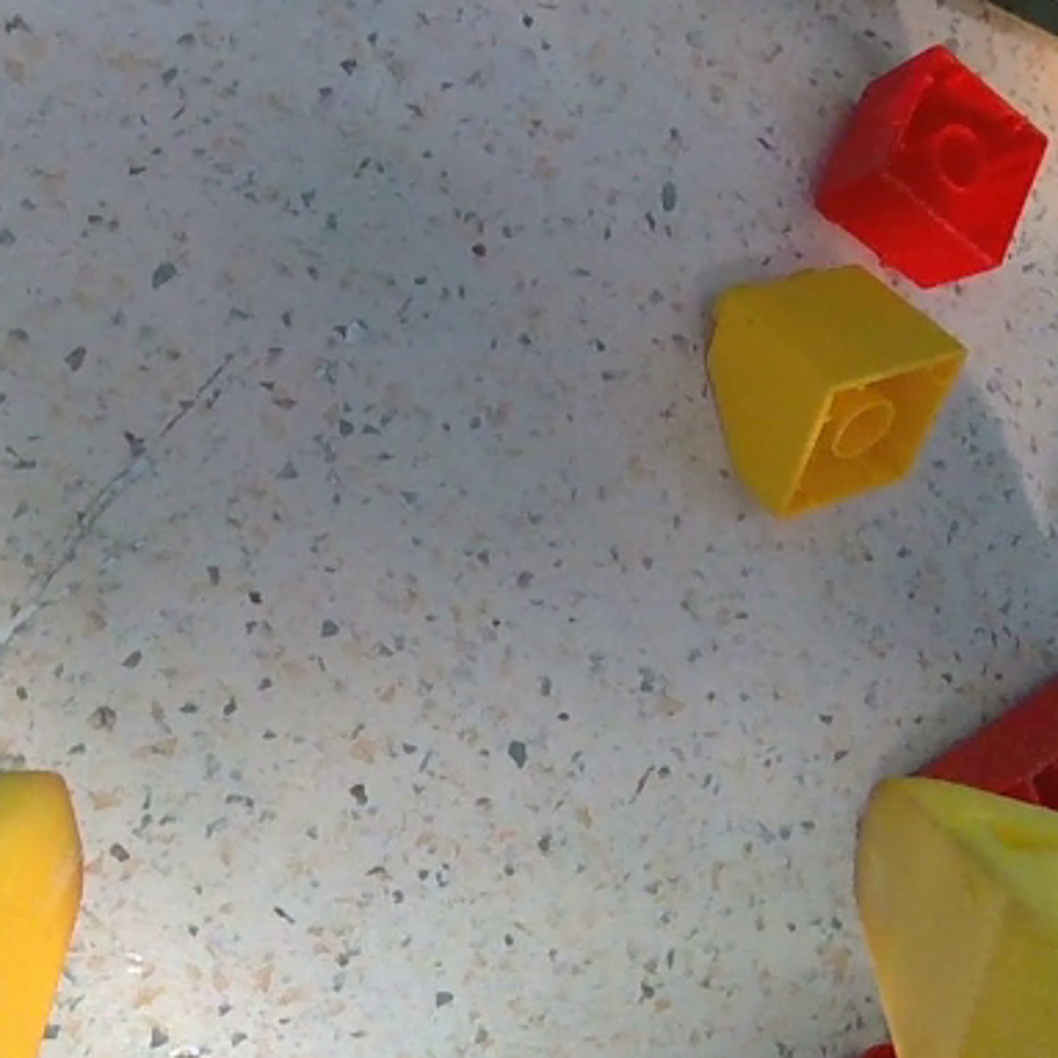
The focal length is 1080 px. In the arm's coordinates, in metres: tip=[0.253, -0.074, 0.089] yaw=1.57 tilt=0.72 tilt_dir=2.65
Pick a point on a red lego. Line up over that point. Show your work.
Red lego: at (926, 161)
Spot straight below the gripper: (269, 733)
Error right in the picture ~ 0.115 m
Error up in the picture ~ 0.102 m
Picture right, in the arm's axes = (cos(yaw), sin(yaw)) = (cos(1.57), sin(1.57)) = (0.001, 1.000)
Picture up, in the arm's axes = (-sin(yaw), cos(yaw)) = (-1.000, 0.001)
Move = error right * picture right + error up * picture up = 0.115 * (0.001, 1.000) + 0.102 * (-1.000, 0.001) = (-0.102, 0.115) m
Goal = tip + move = (0.253, -0.074) + (-0.102, 0.115) = (0.151, 0.041) m
Length of the move = sqrt((-0.102)**2 + 0.115**2) = 0.154 m
Lined up before the move (within 0.02 m)? 0.154 >= 0.02, so no
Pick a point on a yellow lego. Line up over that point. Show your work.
Yellow lego: at (832, 382)
Spot straight below the gripper: (269, 733)
Error right in the picture ~ 0.083 m
Error up in the picture ~ 0.056 m
Picture right, in the arm's axes = (cos(yaw), sin(yaw)) = (cos(1.57), sin(1.57)) = (0.001, 1.000)
Picture up, in the arm's axes = (-sin(yaw), cos(yaw)) = (-1.000, 0.001)
Move = error right * picture right + error up * picture up = 0.083 * (0.001, 1.000) + 0.056 * (-1.000, 0.001) = (-0.056, 0.083) m
Goal = tip + move = (0.253, -0.074) + (-0.056, 0.083) = (0.197, 0.009) m
Length of the move = sqrt((-0.056)**2 + 0.083**2) = 0.100 m
Lined up before the move (within 0.02 m)? 0.100 >= 0.02, so no
